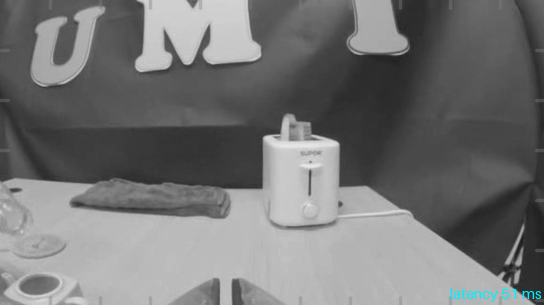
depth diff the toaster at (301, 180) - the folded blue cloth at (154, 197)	-4.3 inches
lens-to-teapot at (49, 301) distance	6.2 inches
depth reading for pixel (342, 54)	25.8 inches
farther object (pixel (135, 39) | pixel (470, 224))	Pixel (135, 39)
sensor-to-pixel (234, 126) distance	28.7 inches
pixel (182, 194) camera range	25.6 inches
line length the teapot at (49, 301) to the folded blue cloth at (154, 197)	18.1 inches
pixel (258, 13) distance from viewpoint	26.9 inches
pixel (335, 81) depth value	26.7 inches
